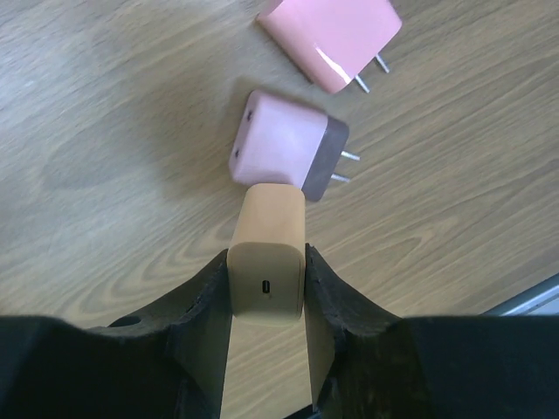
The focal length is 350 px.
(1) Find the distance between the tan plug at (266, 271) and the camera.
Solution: 4.7 in
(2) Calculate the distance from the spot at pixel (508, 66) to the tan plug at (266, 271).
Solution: 7.6 in
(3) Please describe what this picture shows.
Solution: A dark two-fingered gripper grasps a tan, block-shaped object above a wood-grained surface, on which a pink plug and a pale lavender-pink plug with a dark end, both with metal prongs, are lying.
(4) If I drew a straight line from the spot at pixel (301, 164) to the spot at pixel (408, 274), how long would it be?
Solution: 5.7 in
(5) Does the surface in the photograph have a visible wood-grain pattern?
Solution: Yes, it does.
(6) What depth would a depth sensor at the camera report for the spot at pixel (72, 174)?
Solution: 6.3 in
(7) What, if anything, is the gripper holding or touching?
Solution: A tan, block-shaped object with a small dark slot
